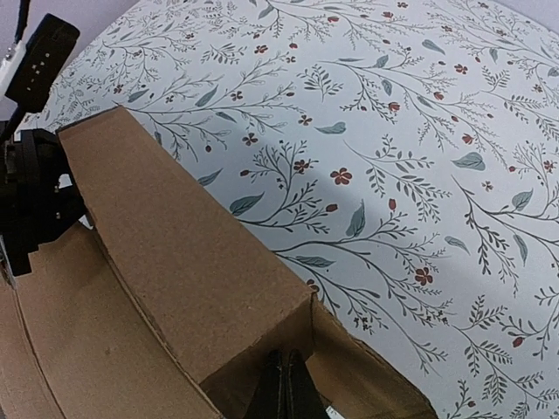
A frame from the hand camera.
Let me know how far beyond the surface at <472, 279> the surface at <92, 30> sits along the viewing direction. In centimetres, please. Tell me briefly. -> The gap is 26.7 centimetres.
Order the surface at <442, 309> and the surface at <466, 187> by distance to the camera: which is closest? Tell me briefly. -> Pretty sure it's the surface at <442, 309>.
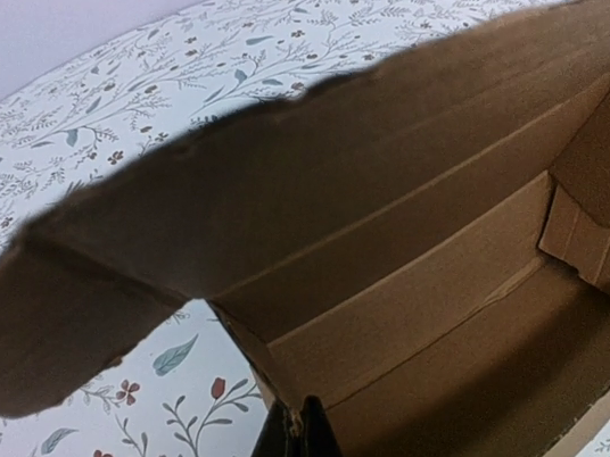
Order the surface at <290, 341> and the surface at <378, 24> by distance to the camera: which is closest? Tell me briefly. -> Pretty sure it's the surface at <290, 341>.
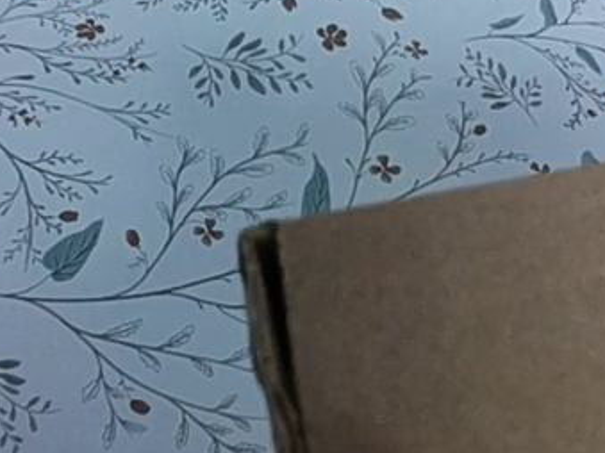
Order the surface at <252, 418> and the surface at <263, 177> by distance to the camera: which is closest? Tell me briefly. -> Pretty sure it's the surface at <252, 418>.
